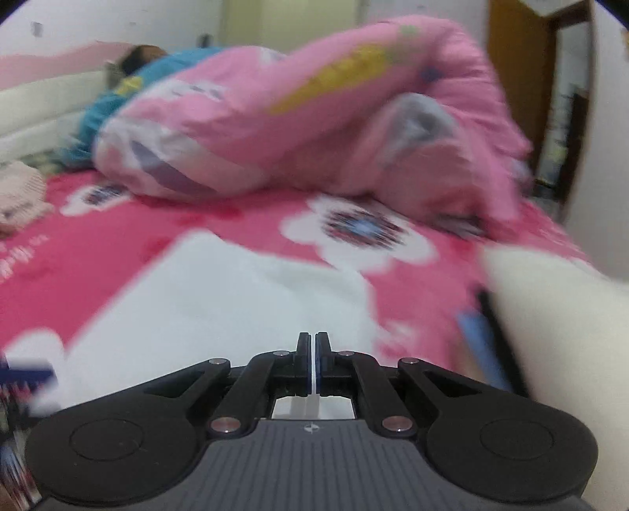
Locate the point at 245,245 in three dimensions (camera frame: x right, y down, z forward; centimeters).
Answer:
(-9.0, -3.1, 38.0)

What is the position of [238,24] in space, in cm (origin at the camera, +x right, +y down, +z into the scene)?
(-54.0, -176.8, 151.5)

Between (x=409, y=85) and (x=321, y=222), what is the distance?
0.367 m

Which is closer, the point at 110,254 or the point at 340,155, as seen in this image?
the point at 110,254

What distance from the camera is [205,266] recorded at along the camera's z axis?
26.5 cm

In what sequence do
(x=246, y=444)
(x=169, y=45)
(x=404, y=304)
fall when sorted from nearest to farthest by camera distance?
(x=246, y=444) < (x=404, y=304) < (x=169, y=45)

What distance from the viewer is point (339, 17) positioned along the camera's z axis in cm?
146.7

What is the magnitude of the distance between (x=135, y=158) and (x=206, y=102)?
0.190 meters

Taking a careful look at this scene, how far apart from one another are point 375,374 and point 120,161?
65.1cm

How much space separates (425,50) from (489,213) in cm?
35.6

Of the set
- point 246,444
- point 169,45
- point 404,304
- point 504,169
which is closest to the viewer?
point 246,444

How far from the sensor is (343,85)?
15.73 inches

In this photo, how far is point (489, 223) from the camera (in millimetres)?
442

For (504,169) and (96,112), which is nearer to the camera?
(504,169)

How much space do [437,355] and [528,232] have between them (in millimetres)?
465

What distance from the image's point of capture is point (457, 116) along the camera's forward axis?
38.0 centimetres

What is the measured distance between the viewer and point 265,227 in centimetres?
42.8

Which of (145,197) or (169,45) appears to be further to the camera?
(169,45)

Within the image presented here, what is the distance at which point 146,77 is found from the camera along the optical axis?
64.9cm

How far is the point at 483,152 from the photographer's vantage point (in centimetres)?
40.4

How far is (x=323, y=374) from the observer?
0.298ft

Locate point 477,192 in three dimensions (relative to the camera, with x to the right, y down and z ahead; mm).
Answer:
(263, -122, 406)

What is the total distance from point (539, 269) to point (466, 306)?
0.519 feet
